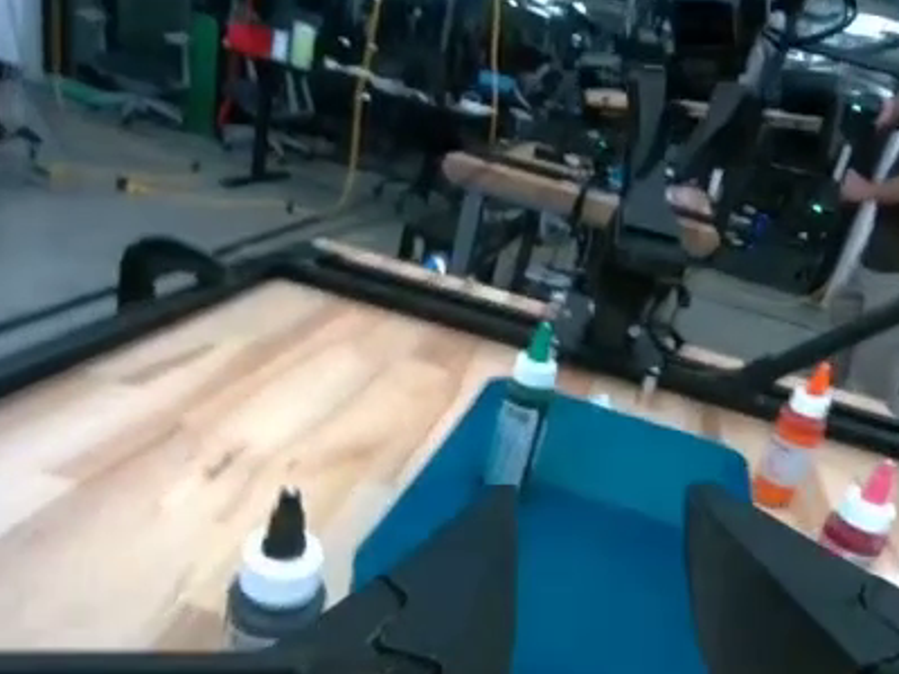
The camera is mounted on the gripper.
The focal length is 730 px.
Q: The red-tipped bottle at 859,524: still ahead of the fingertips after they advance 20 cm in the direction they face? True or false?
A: True
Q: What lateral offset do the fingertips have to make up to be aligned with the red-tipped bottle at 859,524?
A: 17.0 cm to the right
